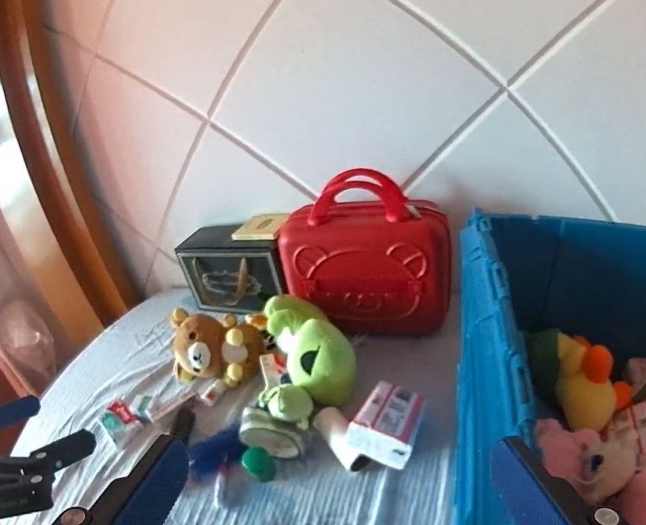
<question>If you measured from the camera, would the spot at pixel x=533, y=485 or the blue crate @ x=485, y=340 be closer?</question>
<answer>the spot at pixel x=533, y=485</answer>
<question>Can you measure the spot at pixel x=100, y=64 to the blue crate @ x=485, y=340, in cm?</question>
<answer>102 cm</answer>
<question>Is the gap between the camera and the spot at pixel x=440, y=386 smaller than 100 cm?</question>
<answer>yep</answer>
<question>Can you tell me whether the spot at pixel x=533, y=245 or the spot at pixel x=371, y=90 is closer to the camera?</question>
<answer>the spot at pixel x=533, y=245</answer>
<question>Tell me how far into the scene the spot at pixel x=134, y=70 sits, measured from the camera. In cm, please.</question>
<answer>72 cm</answer>
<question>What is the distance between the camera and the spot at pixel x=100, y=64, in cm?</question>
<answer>72 cm</answer>
